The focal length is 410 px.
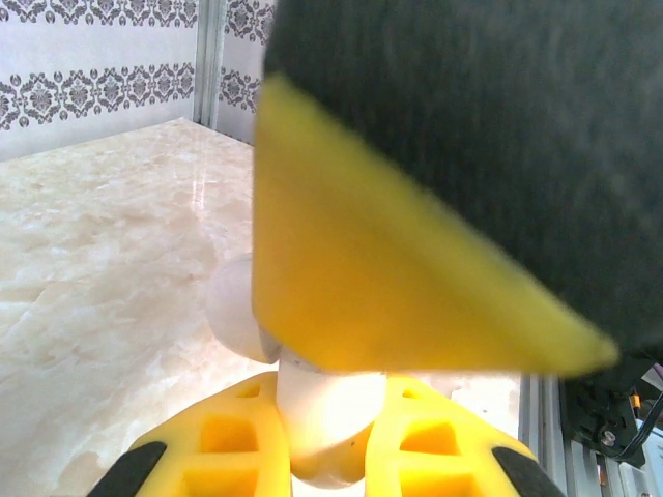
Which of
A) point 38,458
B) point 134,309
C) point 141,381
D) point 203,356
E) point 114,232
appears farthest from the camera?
point 114,232

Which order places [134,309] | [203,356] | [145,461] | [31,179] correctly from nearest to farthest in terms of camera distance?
1. [145,461]
2. [203,356]
3. [134,309]
4. [31,179]

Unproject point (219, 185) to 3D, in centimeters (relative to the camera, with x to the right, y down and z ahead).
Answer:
(-16.4, -10.2, 63.2)

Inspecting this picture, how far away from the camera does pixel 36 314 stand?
1.174 ft

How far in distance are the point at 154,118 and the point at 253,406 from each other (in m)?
0.824

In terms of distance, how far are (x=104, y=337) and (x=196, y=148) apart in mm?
454

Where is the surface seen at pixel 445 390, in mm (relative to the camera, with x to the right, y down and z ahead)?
(117, 134, 391)

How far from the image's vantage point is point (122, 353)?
34.6cm

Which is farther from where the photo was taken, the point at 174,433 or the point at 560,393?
the point at 560,393

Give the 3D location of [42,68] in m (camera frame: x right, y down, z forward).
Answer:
(-0.394, -0.256, 0.564)

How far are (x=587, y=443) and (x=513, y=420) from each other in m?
0.071

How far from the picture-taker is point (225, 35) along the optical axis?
80.2 cm

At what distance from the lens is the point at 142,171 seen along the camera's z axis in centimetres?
61.5

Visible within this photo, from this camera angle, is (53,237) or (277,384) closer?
(277,384)

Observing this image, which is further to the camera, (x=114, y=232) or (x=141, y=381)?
(x=114, y=232)

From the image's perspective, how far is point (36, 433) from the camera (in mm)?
277

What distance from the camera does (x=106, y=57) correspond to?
642 millimetres

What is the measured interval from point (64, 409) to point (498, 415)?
14.45 inches

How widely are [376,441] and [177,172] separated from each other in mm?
636

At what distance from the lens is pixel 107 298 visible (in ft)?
1.284

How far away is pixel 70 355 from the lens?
0.332m

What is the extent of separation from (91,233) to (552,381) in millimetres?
544

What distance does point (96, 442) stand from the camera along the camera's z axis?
281 mm
